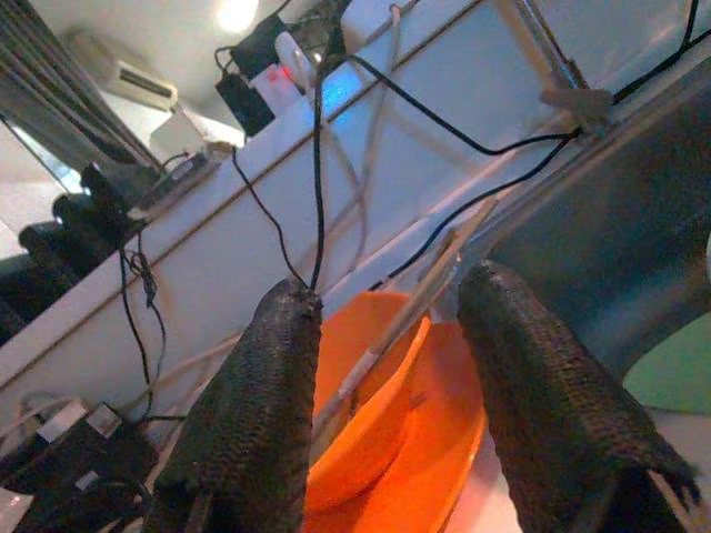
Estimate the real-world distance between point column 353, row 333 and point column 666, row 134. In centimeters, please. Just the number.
38.0
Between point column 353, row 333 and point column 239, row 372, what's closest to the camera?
point column 239, row 372
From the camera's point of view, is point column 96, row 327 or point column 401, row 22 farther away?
point column 96, row 327
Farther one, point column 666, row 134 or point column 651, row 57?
point column 651, row 57
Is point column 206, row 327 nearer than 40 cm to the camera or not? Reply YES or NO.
NO
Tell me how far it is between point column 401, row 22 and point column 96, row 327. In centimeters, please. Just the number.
51.5
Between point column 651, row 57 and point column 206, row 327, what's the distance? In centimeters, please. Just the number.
62.6
